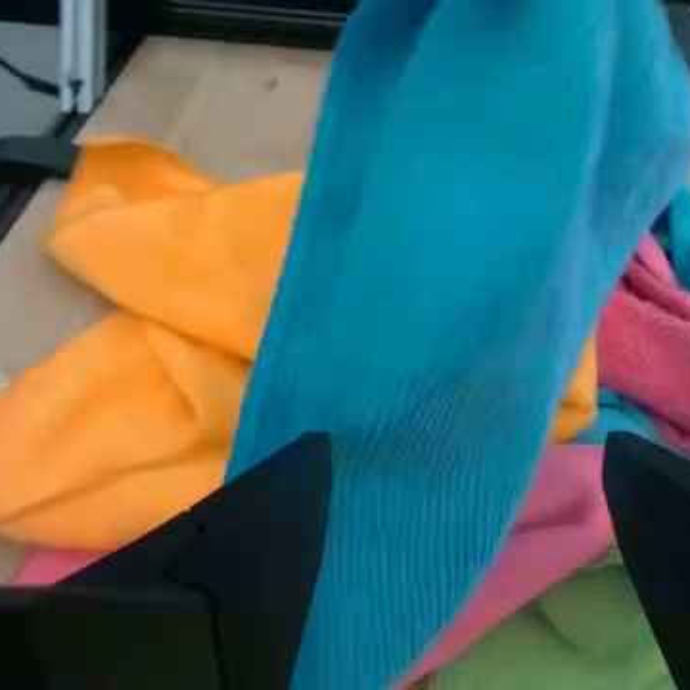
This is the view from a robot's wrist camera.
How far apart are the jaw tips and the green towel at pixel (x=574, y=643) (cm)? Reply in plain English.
Measured from the fingertips, the green towel at pixel (x=574, y=643) is 11.0 centimeters away.
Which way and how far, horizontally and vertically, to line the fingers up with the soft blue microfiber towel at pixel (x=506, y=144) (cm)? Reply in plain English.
The gripper is lined up with the soft blue microfiber towel at pixel (x=506, y=144) once it moves 0.7 centimeters to the right and 5.1 centimeters up.
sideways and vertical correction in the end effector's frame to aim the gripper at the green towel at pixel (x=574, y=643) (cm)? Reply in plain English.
The sideways and vertical offset from the gripper's axis to the green towel at pixel (x=574, y=643) is 3.7 centimeters to the right and 9.2 centimeters down.
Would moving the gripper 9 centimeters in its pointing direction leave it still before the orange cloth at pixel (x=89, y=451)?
Yes.
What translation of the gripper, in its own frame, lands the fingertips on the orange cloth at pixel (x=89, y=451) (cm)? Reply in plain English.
The TCP reaches the orange cloth at pixel (x=89, y=451) after a tool-frame translation of 13.8 centimeters to the left, 6.6 centimeters down and 11.5 centimeters forward.
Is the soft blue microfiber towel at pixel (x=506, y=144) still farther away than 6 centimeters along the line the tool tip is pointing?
No.
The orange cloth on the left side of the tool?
Yes.
